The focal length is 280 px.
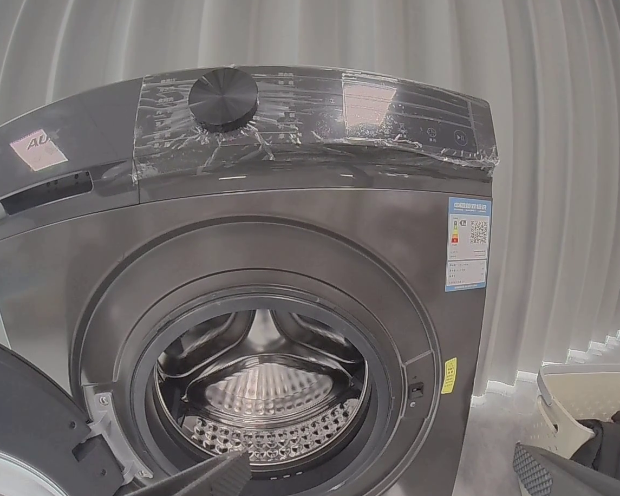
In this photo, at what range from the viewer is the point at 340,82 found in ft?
0.865

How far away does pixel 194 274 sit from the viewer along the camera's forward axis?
0.268m

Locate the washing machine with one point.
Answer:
[289, 253]

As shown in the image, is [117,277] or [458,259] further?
[458,259]

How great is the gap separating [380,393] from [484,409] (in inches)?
32.68

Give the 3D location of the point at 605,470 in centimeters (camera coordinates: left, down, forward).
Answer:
(-47.6, 34.7, 19.5)

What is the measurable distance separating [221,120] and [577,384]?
860 mm

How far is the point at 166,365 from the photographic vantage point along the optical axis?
561 millimetres

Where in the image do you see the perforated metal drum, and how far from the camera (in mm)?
(262, 395), 580 mm

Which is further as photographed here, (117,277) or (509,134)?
(509,134)

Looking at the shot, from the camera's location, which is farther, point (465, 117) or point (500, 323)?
point (500, 323)

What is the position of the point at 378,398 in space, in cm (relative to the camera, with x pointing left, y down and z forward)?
(-8.0, 18.5, 30.5)

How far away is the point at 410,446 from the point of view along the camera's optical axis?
1.042 ft

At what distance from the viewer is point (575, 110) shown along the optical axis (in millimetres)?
803

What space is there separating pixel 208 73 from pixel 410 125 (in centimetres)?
19.3

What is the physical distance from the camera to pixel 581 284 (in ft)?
2.876

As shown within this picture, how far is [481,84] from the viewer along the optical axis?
0.754m

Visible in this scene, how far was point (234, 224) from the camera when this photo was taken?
0.867 feet

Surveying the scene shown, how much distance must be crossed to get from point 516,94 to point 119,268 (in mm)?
1150
